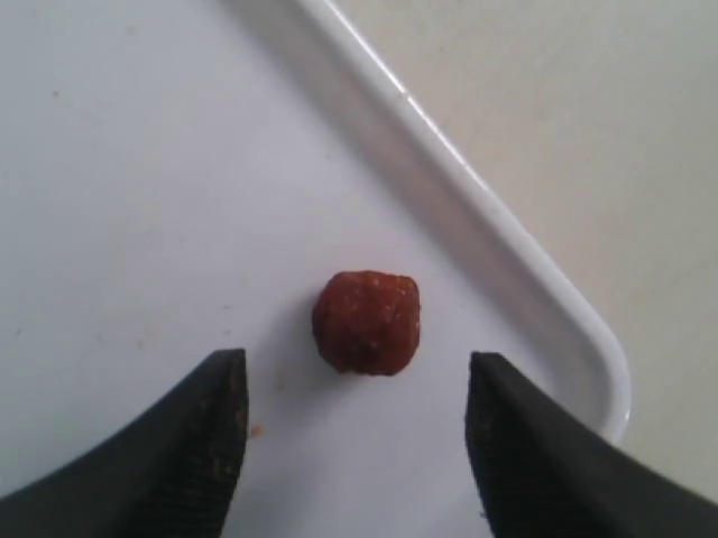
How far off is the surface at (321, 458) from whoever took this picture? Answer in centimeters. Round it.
16 cm
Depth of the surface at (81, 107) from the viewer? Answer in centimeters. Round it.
14 cm
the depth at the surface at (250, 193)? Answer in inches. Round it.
6 in
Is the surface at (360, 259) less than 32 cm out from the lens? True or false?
true
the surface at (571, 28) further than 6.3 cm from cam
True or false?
true
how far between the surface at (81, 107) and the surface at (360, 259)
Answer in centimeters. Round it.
8 cm
